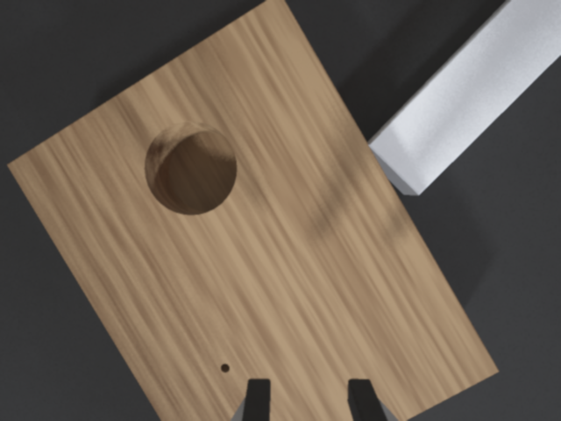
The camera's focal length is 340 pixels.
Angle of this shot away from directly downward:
4°
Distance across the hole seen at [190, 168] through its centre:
0.043 m
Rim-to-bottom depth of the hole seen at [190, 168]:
0.030 m
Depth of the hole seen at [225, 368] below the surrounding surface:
0.006 m
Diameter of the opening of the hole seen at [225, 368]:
0.004 m
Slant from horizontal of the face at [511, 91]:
0°
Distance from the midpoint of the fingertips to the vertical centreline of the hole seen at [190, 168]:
0.092 m
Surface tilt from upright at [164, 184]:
0°
